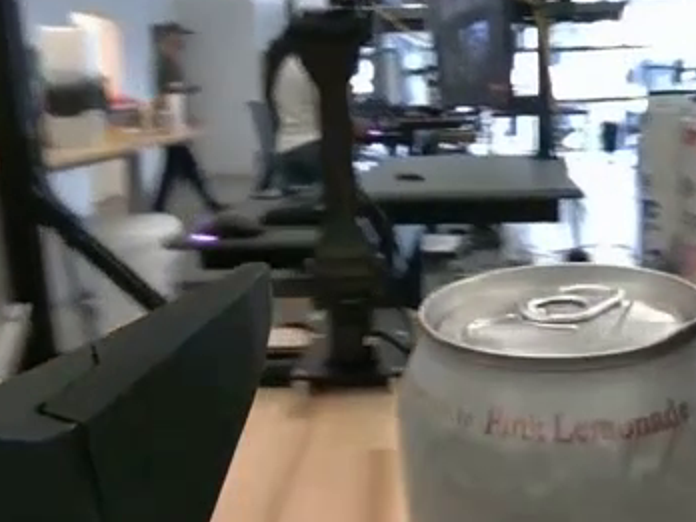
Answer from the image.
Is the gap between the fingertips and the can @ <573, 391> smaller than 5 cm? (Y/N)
Y
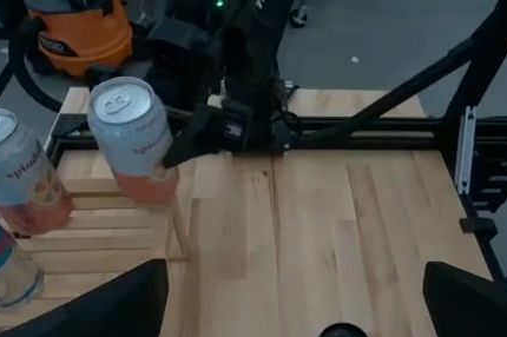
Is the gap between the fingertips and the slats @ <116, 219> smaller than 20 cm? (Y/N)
N
